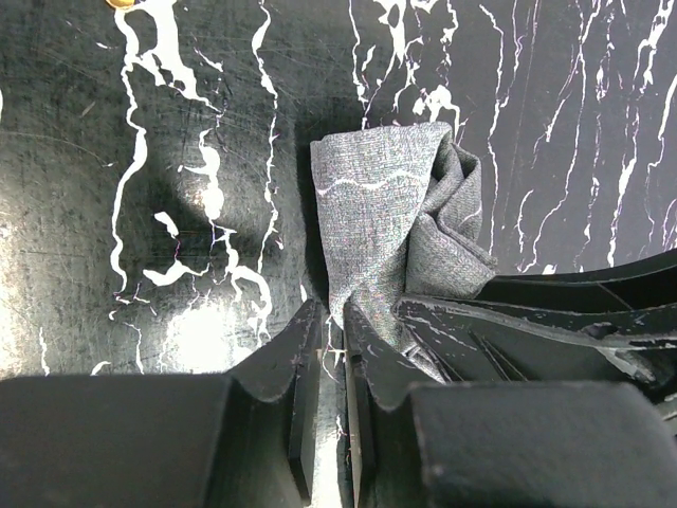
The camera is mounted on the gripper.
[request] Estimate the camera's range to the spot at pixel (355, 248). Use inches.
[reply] The depth is 7 in.
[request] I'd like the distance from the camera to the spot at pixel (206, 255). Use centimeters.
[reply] About 17 cm.
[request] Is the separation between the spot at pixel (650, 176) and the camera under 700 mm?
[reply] yes
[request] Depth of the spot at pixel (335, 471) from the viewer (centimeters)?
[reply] About 24 cm from the camera.
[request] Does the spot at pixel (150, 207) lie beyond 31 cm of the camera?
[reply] no
